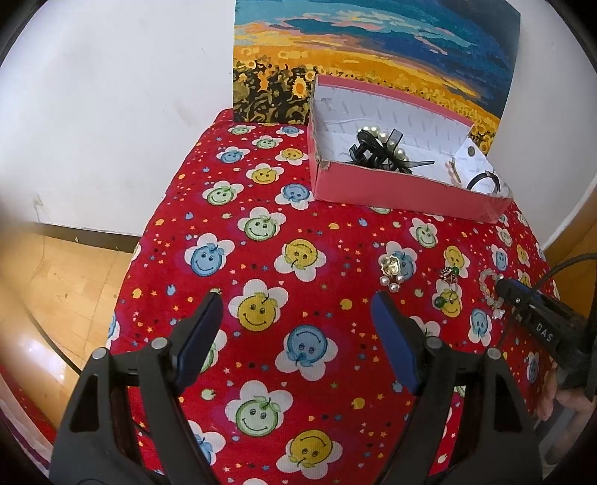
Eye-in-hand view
the spot at <441, 401> camera depth: 1.6 inches.
farther from lens, the spot at <139, 223> or the spot at <232, 212>: The spot at <139, 223>.
the spot at <204, 215> depth value: 7.8 inches.
nearest pick (the spot at <483, 256>, the spot at <331, 75>): The spot at <483, 256>.
viewer distance to the spot at <145, 127>: 14.6 inches.
real distance the spot at <232, 212> to the spot at <441, 401>: 7.9 inches.
the spot at <204, 215> ↔ the spot at <331, 75> distance: 10.4 inches.
